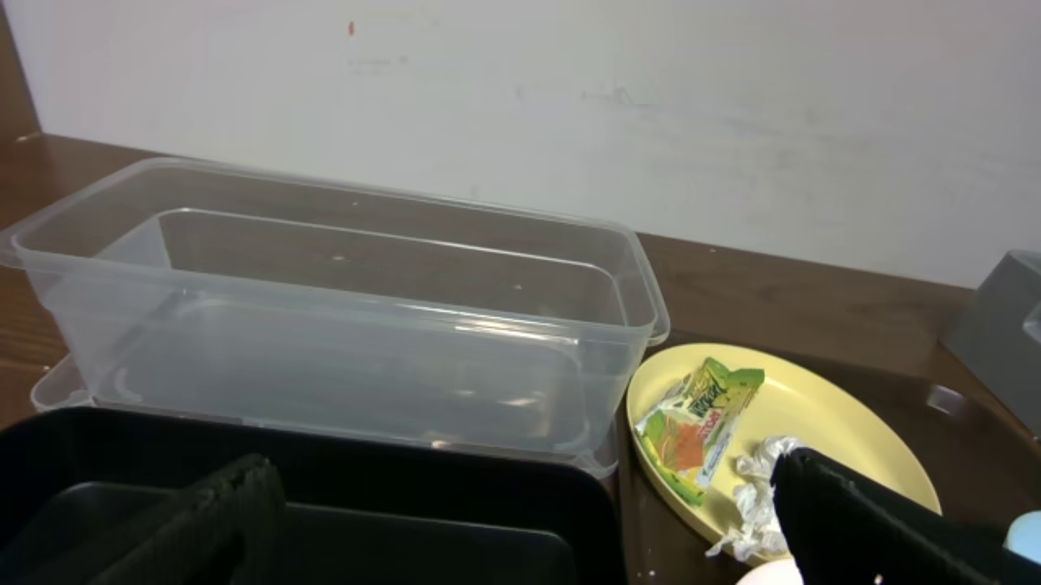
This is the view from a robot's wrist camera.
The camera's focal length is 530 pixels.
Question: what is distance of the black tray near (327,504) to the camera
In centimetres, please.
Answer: 26.0 cm

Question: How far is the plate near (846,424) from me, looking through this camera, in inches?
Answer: 14.1 in

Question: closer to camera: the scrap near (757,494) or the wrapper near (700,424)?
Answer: the scrap

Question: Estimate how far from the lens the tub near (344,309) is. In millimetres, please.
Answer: 246 mm

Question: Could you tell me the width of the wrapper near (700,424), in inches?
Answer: 1.9 in

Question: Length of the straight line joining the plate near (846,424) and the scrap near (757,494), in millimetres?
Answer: 113 mm

